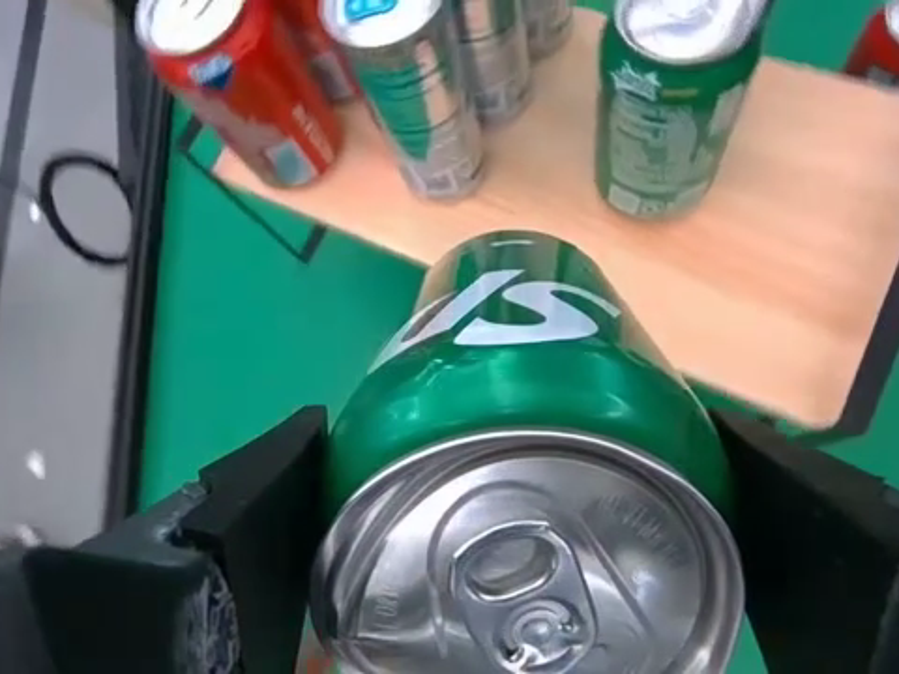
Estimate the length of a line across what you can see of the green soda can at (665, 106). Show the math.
Real span ≈ 5.8 cm
Opposite edges: (597, 104), (737, 110)
Apparent span = √((737 − 597)² + (110 − 104)²) = 140 px
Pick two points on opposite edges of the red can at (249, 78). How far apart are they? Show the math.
Real span ≈ 6.0 cm
Opposite edges: (194, 110), (296, 52)
Apparent span = √((296 − 194)² + (110 − 52)²) = 117 px
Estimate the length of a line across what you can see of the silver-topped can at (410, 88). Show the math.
Real span ≈ 4.6 cm
Opposite edges: (372, 109), (461, 62)
Apparent span = √((461 − 372)² + (109 − 62)²) = 101 px
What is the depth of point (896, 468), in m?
0.413
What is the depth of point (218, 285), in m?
0.545
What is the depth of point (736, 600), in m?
0.080
